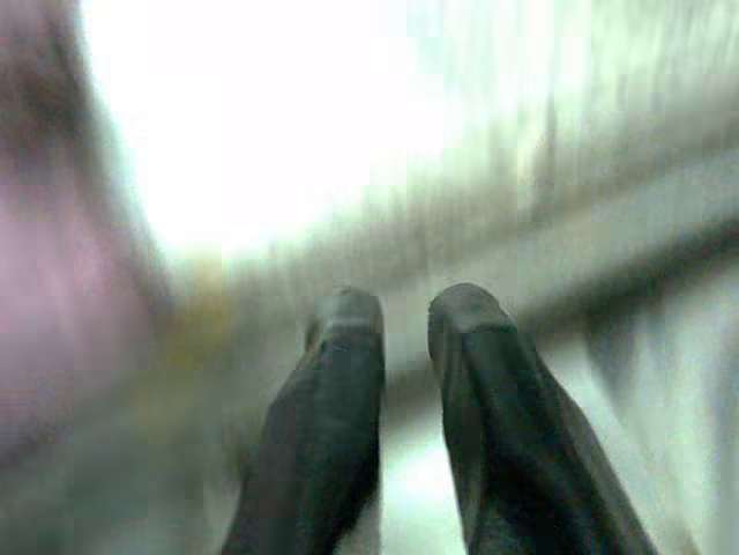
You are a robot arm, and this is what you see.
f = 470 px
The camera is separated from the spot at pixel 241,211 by 18.6 cm.
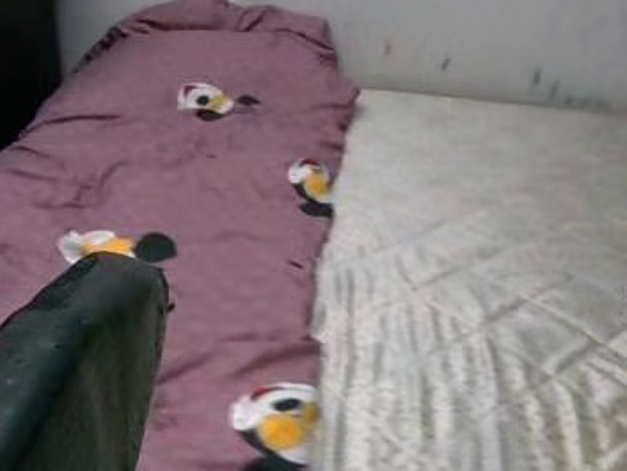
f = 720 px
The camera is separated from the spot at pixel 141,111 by 116.3 cm.
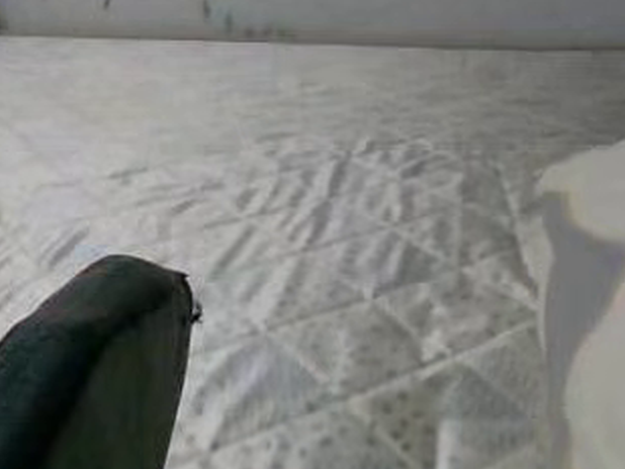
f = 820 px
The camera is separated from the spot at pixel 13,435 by 6.4 cm.
